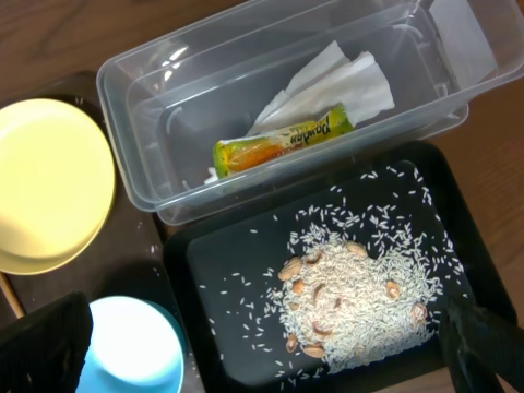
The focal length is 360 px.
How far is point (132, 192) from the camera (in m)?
0.269
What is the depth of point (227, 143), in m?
0.325
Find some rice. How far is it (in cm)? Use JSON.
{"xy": [353, 295], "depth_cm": 33.6}
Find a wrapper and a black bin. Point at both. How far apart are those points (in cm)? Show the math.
Wrapper: pixel (281, 142), depth ≈ 33.1 cm
Black bin: pixel (221, 262), depth ≈ 35.4 cm
Difference across the image ≈ 13.0 cm
Depth difference = 35.4 − 33.1 = 2.3 cm
Total distance = √(difference across the image² + depth difference²) = √(13.0² + 2.3²) = 13.2 cm
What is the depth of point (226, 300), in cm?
34.8
